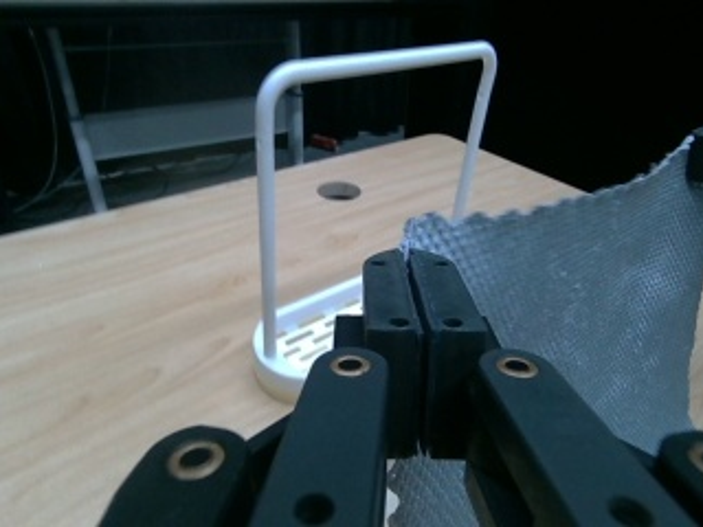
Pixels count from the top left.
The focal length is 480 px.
Of the spot at 139,102 and the cloth seen at 585,297, which sits deeper in the scene?
a: the cloth seen at 585,297
b: the spot at 139,102
Answer:
b
What's the spatial distance between the spot at 124,328 and the cloth seen at 585,297?
a: 0.302m
b: 0.070m
c: 0.145m
d: 0.033m
Answer:
a
How far does the spot at 462,304 lie from the point of view of this shot?
a: 0.013m
b: 0.046m
c: 0.025m
d: 0.086m
Answer:
d
